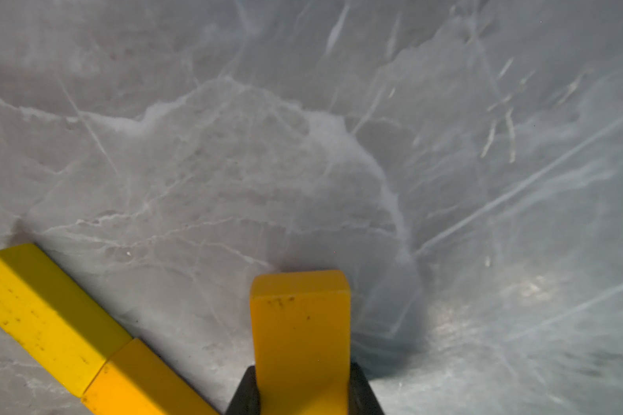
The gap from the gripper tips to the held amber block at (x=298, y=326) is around 30 mm.
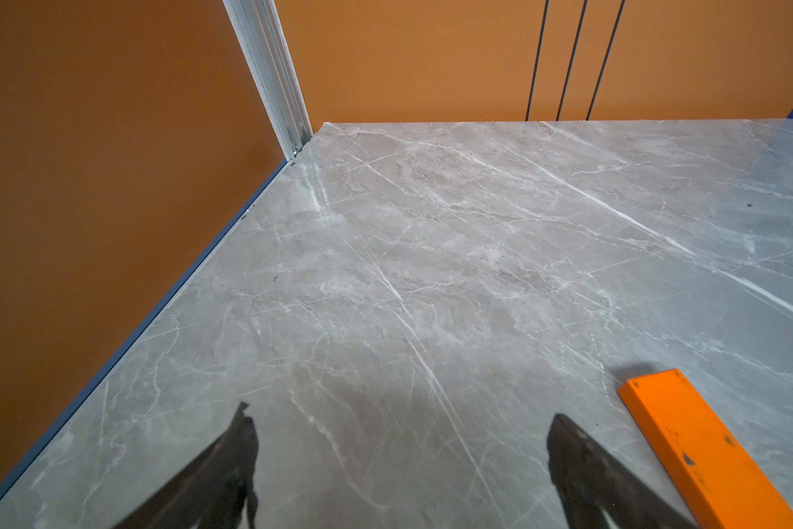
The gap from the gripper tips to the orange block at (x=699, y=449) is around 137 mm.
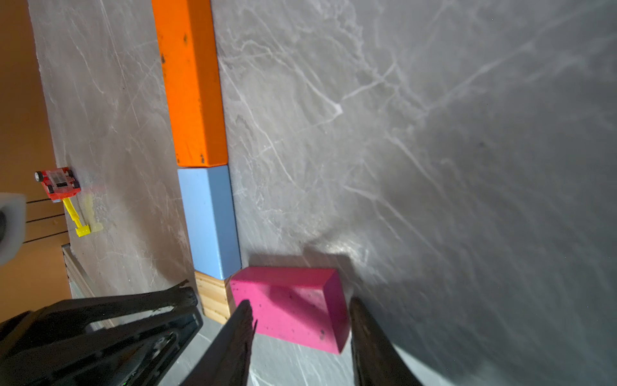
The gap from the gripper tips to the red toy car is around 368 mm.
